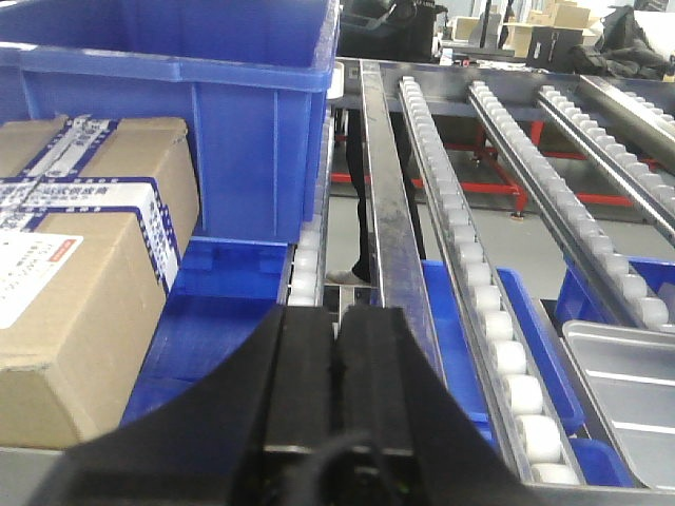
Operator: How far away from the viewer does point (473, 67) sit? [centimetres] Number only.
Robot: 104.6
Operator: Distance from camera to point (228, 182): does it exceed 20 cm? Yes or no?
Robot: yes
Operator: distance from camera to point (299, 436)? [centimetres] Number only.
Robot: 7.8
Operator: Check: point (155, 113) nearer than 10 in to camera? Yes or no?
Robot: no
